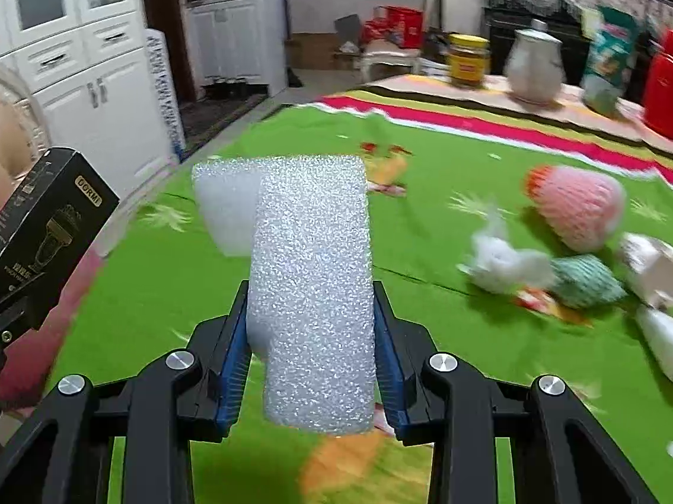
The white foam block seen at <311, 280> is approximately 3.2 cm in width.
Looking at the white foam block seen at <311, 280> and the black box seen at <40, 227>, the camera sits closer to the white foam block.
